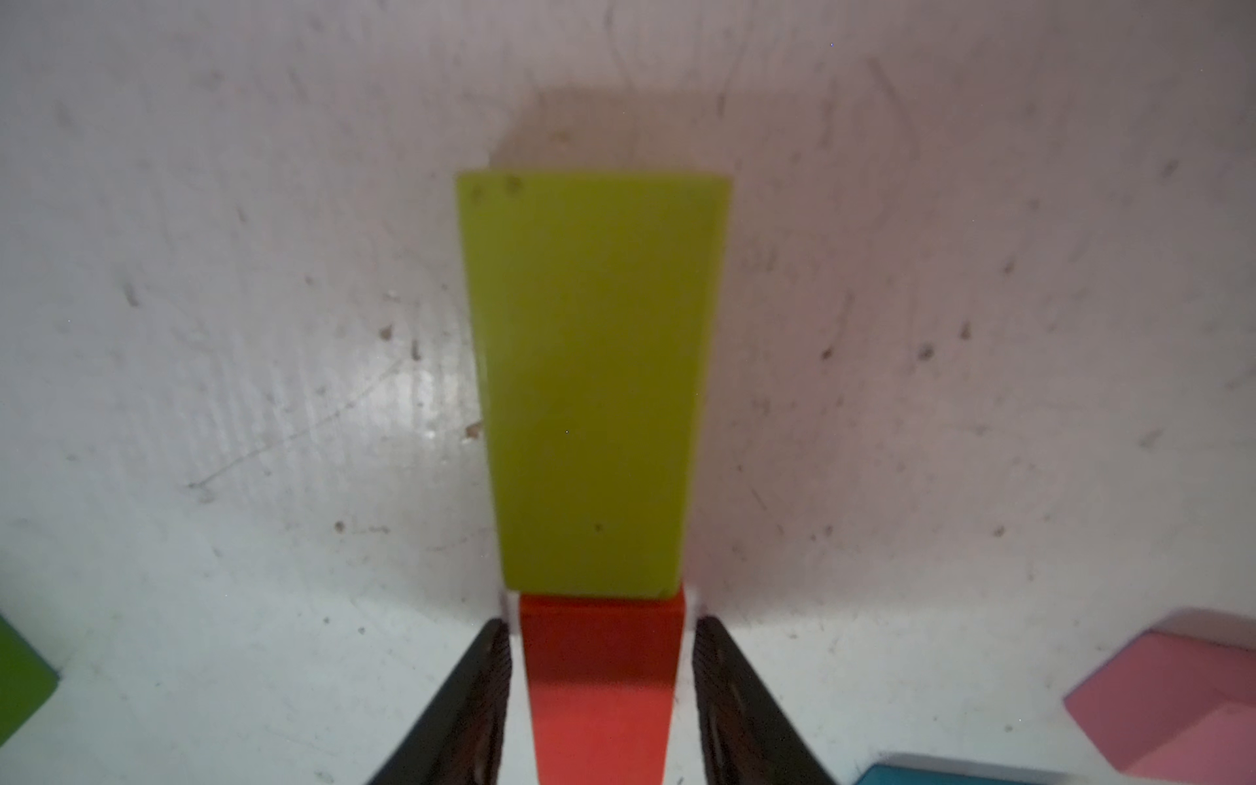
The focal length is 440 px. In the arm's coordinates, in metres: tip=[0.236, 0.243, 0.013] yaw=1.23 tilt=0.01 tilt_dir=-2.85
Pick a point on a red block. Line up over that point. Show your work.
Red block: pixel (599, 647)
Spot straight below the gripper: (612, 642)
Gap right in the image ≈ -0.003 m
Gap up in the image ≈ 0.011 m
Image right, in the arm's axes = (cos(yaw), sin(yaw)) = (cos(1.23), sin(1.23)) = (0.334, 0.942)
Image up, in the arm's axes = (-sin(yaw), cos(yaw)) = (-0.942, 0.334)
Move = gap right * image right + gap up * image up = -0.003 * (0.334, 0.942) + 0.011 * (-0.942, 0.334) = (-0.011, 0.001) m
Target = tip + move = (0.236, 0.243) + (-0.011, 0.001) = (0.225, 0.244) m
Distance to move = sqrt((-0.011)^2 + 0.001^2) = 0.011 m
Lined up already (within 0.02 m)? 0.011 < 0.02, so yes
